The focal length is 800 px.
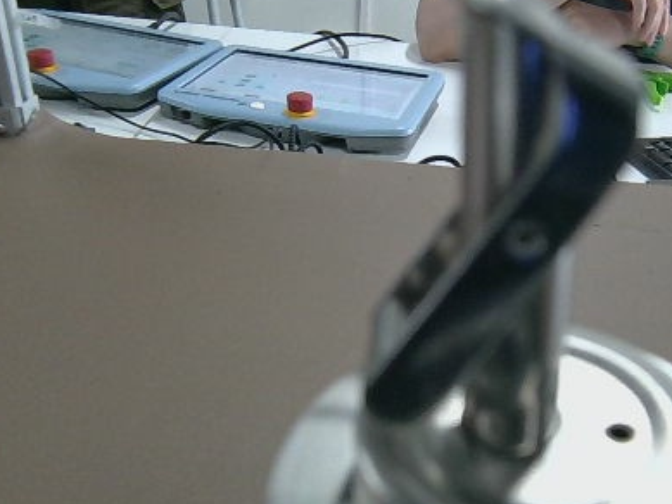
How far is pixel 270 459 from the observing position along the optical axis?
34.9cm

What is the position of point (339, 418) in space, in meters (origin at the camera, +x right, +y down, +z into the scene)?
(0.001, 0.037, 0.174)

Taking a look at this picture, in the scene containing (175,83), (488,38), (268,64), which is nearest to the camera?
(488,38)

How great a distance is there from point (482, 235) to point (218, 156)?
0.52 metres

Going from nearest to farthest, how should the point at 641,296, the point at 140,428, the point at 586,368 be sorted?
the point at 586,368 → the point at 140,428 → the point at 641,296

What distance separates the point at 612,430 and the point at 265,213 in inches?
16.56

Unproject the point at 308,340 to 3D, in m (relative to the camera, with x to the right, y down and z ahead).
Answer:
(-0.014, 0.047, 0.425)

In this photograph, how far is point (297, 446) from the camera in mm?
169

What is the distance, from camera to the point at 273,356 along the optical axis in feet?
1.35

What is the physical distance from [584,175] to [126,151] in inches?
21.58

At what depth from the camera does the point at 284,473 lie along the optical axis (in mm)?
163

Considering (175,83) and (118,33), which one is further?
(118,33)

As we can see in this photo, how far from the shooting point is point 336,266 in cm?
49.3

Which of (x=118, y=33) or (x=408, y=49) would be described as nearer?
(x=118, y=33)

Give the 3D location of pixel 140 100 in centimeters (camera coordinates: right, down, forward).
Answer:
(-22.2, -17.2, 96.1)

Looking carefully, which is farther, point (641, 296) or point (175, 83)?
point (175, 83)

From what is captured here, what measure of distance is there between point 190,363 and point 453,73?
32.10 inches

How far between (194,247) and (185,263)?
0.057ft

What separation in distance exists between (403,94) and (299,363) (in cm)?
62.7

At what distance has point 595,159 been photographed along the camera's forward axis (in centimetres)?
11.4

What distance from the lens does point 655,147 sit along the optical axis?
0.90 m

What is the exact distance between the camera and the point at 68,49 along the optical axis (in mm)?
1065

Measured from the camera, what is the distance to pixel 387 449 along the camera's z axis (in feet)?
0.48
